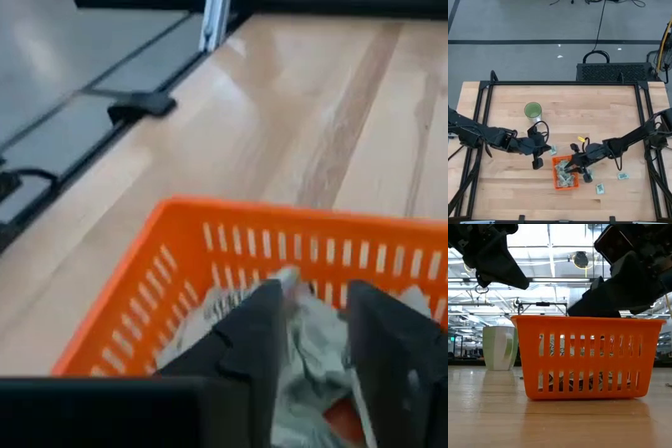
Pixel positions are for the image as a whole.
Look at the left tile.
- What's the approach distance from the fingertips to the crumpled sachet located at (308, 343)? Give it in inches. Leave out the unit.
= 1.8
